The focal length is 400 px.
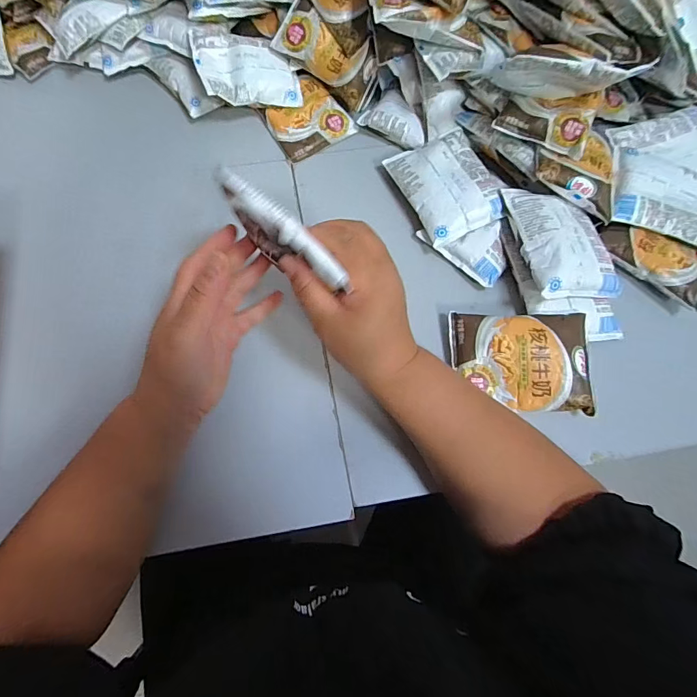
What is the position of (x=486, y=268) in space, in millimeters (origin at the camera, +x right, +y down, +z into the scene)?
(143, -87, 432)

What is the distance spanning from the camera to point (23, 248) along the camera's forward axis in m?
0.396

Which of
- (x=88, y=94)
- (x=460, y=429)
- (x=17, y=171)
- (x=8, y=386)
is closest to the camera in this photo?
(x=460, y=429)

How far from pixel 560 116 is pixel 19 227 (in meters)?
0.588

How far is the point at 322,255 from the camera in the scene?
278mm

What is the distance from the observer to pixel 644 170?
454mm

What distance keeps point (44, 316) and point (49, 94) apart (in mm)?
326

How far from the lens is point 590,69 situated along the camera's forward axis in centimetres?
36.3

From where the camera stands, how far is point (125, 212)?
439 mm

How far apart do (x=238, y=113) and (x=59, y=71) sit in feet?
0.855

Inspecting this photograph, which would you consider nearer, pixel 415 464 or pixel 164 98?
pixel 415 464

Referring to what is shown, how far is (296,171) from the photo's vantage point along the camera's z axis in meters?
0.468

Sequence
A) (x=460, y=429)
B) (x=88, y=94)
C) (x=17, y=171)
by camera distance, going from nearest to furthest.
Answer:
(x=460, y=429) < (x=17, y=171) < (x=88, y=94)

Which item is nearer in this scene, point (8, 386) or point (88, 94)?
point (8, 386)

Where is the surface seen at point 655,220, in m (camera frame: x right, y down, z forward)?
(0.321, -0.137, 0.444)

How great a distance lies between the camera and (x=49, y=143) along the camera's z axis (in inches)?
17.68

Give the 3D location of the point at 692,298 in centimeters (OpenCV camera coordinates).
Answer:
(34.7, -5.3, 43.8)

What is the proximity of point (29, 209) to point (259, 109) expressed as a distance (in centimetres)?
29.5

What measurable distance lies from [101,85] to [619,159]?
65.1 centimetres

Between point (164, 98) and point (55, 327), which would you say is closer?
point (55, 327)

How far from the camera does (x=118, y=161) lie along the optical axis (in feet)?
1.479

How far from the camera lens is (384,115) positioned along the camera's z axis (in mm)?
473

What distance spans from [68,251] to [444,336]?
0.419m
